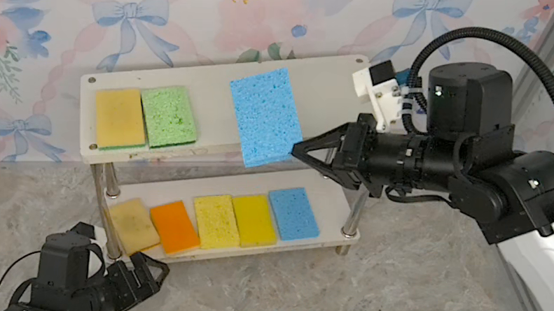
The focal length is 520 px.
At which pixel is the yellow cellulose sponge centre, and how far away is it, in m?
(216, 219), 1.025 m
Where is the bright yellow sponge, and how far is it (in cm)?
(253, 211), 104.5 cm
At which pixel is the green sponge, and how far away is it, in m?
(168, 111), 0.795 m
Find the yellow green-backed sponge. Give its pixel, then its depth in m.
(120, 117), 0.792 m
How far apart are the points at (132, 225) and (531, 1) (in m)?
0.85
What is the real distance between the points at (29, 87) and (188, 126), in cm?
49.5
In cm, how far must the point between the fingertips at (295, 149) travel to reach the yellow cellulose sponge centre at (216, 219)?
40.3
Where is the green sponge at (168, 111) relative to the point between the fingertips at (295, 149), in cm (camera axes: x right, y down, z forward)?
-16.4, -7.8, 15.5
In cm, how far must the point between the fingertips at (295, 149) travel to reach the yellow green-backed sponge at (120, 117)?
28.9
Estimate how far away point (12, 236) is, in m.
1.10
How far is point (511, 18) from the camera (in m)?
0.99
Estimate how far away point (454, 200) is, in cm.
49.5
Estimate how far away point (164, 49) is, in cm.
104.3
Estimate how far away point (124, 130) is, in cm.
77.6
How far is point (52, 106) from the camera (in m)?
1.14
